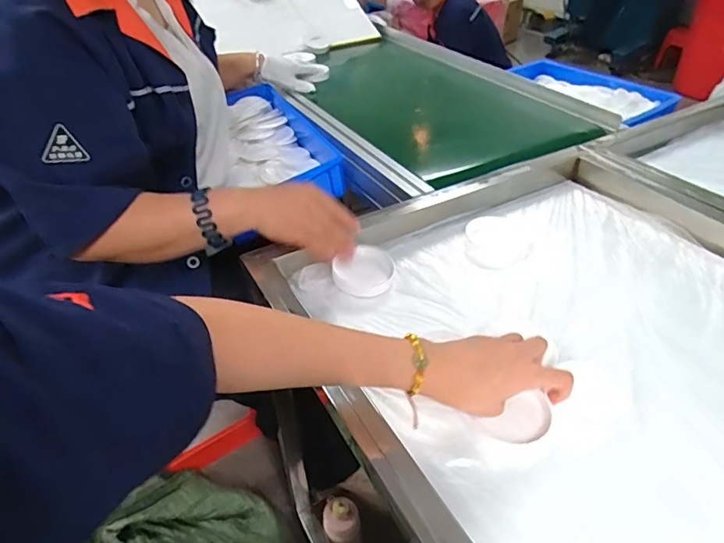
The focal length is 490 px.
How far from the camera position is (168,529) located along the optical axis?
957 millimetres

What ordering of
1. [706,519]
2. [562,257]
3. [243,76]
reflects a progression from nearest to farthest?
1. [706,519]
2. [562,257]
3. [243,76]

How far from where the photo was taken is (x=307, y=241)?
61.0 cm

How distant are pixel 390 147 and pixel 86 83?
3.799 feet

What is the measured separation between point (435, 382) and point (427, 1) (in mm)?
2042

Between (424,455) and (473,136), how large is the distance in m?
1.320

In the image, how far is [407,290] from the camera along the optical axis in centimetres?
60.6

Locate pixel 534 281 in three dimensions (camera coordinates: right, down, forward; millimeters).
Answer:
(214, 12, 605)

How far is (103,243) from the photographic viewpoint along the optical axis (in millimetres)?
557

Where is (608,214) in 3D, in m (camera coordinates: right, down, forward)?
(0.373, -0.087, 0.736)

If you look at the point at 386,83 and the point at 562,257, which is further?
the point at 386,83

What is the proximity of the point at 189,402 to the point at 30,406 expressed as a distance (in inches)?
4.24

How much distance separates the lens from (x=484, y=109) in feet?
5.000

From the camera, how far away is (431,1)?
2.017m

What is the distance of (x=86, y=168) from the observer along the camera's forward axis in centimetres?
54.9

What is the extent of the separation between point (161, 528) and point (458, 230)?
813 millimetres

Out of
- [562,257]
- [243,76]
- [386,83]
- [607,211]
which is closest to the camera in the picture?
[562,257]

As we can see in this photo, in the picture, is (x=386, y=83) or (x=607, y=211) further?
(x=386, y=83)

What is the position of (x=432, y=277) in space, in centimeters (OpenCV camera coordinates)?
(9.1, 0.8, 62.7)

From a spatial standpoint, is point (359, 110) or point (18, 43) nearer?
point (18, 43)

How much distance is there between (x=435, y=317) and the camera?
1.883 ft

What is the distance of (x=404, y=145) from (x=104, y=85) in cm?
118.0

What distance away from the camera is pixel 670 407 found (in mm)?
476
